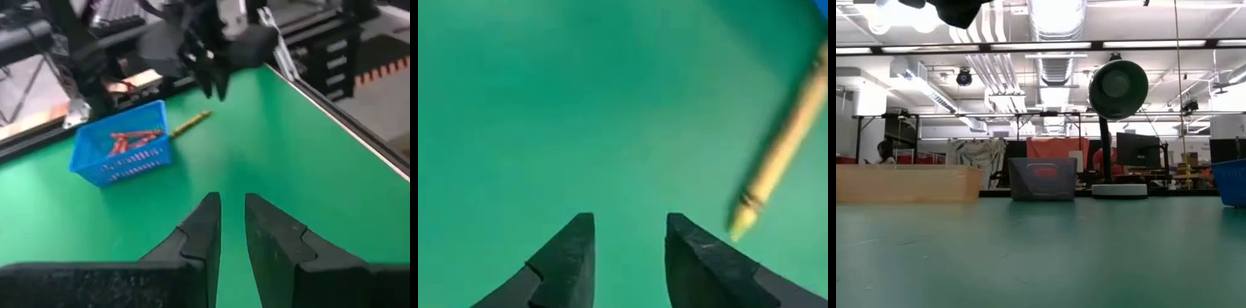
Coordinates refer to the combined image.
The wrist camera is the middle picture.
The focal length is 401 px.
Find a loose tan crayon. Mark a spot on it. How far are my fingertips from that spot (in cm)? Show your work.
Where the fingertips would meet: at (638, 235), depth: about 10.9 cm
Loose tan crayon: at (786, 134), depth: about 16.5 cm
Ahead = object depth - fingertip depth = 16.5 - 10.9 = 5.6 cm
Right of the fingertips: about 6.7 cm
Down from the fingertips: about -3.2 cm
Distance = sqrt(ahead^2 + right^2 + down^2) = sqrt(5.6^2 + 6.7^2 + (-3.2)^2) = 9.3 cm
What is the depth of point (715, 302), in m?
0.07
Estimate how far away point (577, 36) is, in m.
0.15
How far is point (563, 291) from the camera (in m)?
0.07
